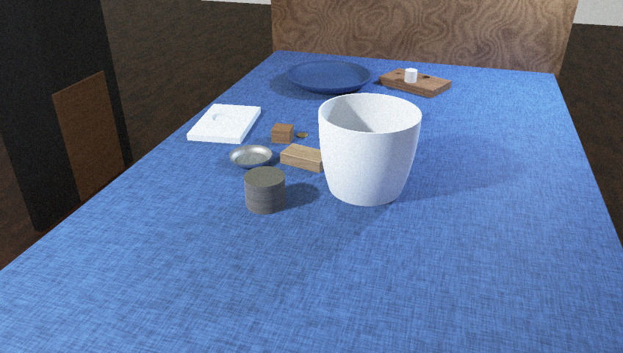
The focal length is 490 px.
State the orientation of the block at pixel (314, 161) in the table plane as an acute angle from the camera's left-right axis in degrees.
28 degrees

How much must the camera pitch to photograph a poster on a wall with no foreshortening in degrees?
30 degrees

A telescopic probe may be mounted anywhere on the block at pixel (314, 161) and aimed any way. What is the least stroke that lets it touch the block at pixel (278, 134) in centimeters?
3.2cm

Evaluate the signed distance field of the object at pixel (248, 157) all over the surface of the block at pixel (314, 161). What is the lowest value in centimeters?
1.2cm

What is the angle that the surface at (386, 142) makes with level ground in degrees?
89 degrees

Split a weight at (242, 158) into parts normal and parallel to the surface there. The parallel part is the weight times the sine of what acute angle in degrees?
1 degree

